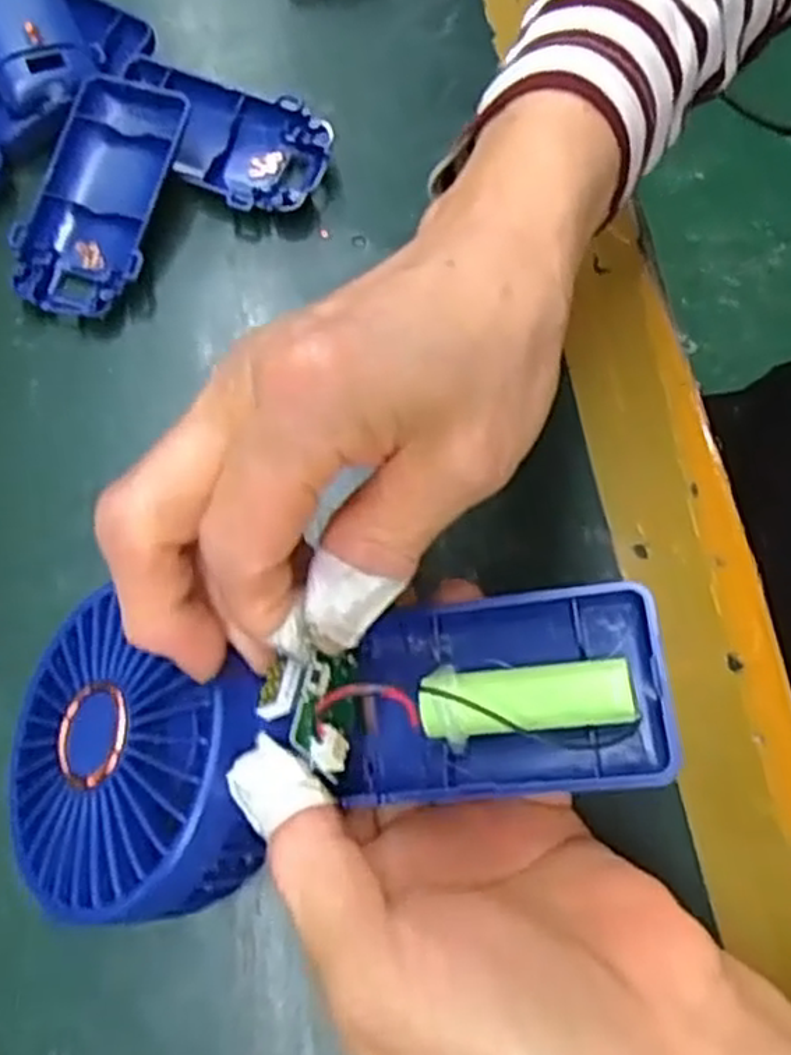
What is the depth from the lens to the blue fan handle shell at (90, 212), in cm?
35.5
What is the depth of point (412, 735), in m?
0.20
